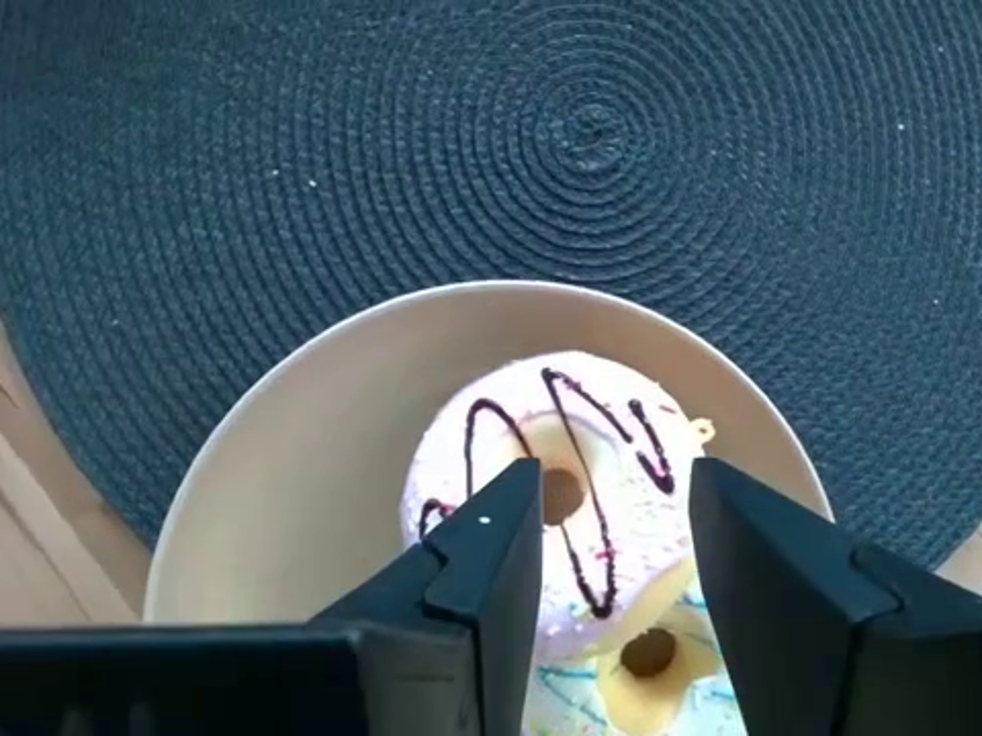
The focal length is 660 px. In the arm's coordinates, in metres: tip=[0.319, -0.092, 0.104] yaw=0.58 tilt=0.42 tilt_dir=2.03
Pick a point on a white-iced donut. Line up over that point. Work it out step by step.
White-iced donut: pixel (557, 491)
Spot straight below the gripper: (588, 457)
Gap right in the picture ~ -0.008 m
Gap up in the picture ~ -0.009 m
Picture right, in the arm's axes = (cos(yaw), sin(yaw)) = (cos(0.58), sin(0.58)) = (0.836, 0.548)
Picture up, in the arm's axes = (-sin(yaw), cos(yaw)) = (-0.548, 0.836)
Move = gap right * picture right + gap up * picture up = -0.008 * (0.836, 0.548) + (-0.009) * (-0.548, 0.836) = (-0.002, -0.012) m
Goal = tip + move = (0.319, -0.092) + (-0.002, -0.012) = (0.317, -0.104) m
Length of the move = sqrt((-0.002)**2 + (-0.012)**2) = 0.012 m
Lined up already (within 0.02 m)? 0.012 < 0.02, so yes
